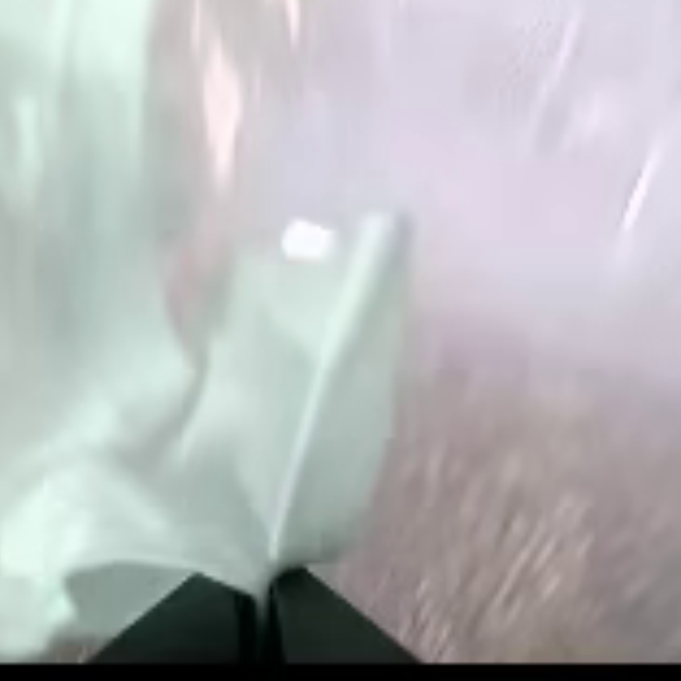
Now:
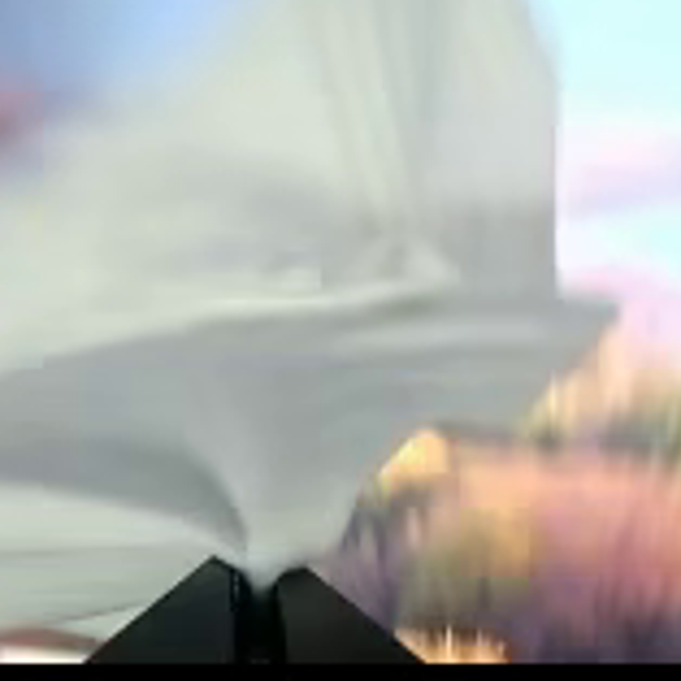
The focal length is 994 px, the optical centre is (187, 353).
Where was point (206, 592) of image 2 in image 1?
on the gripper
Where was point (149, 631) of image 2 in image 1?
on the gripper
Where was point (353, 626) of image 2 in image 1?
on the gripper
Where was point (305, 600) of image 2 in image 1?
on the gripper
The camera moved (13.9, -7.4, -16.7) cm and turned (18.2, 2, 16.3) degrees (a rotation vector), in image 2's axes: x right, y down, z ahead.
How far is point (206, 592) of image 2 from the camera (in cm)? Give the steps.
Same point in image 1: it moves with the camera, so can't triangulate
Depth by eye ≈ 16.5 cm
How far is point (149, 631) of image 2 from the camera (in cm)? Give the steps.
Same point in image 1: it moves with the camera, so can't triangulate
Depth by eye ≈ 14.7 cm
